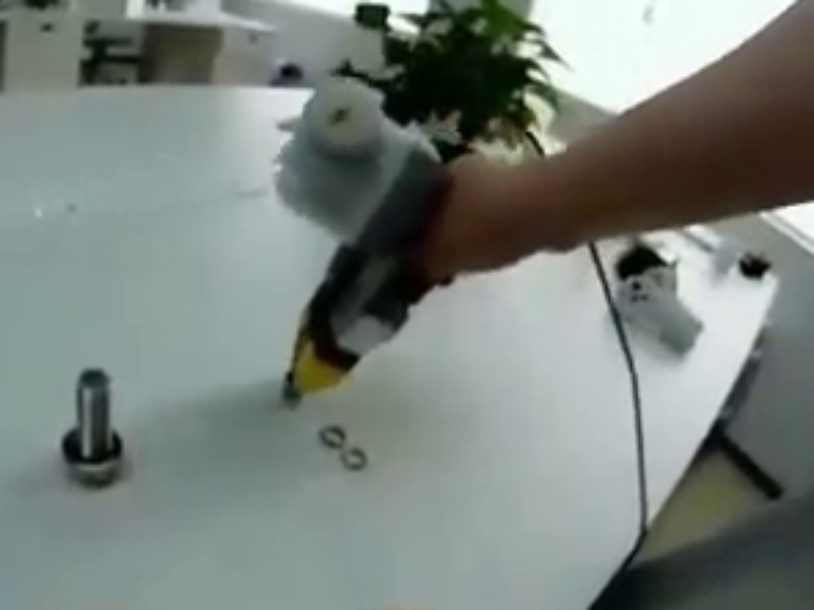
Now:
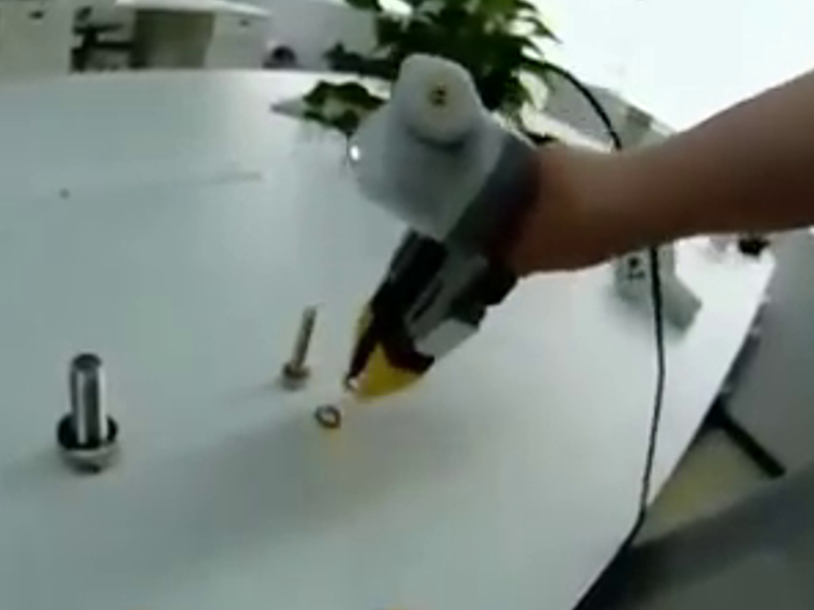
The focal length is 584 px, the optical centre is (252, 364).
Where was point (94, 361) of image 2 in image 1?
[102, 377]
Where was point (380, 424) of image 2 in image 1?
[382, 440]
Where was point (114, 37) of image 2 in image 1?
[123, 50]
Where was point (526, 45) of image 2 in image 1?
[531, 67]
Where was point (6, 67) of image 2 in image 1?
[15, 78]
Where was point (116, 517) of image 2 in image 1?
[119, 527]
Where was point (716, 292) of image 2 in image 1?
[717, 315]
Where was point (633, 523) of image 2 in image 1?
[635, 540]
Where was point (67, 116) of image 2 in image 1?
[73, 130]
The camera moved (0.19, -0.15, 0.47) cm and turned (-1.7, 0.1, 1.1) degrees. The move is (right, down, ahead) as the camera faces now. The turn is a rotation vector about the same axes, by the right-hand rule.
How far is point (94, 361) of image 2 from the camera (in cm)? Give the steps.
Match in image 1: (102, 377)
Lens distortion: small
With the camera's turn undone = (102, 377) rotated by (1.7, -0.1, -1.1) degrees = (101, 363)
Shift in x = 101 - 94 = 7 px, too small to triangulate
Depth by eye ≈ 28.9 cm
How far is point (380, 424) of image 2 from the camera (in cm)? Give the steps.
Match in image 1: (382, 440)
Lens distortion: small
With the camera's turn undone = (382, 440) rotated by (1.7, -0.1, -1.1) degrees = (382, 420)
Shift in y = 420 - 424 = -4 px, too small to triangulate
Depth by eye ≈ 38.8 cm
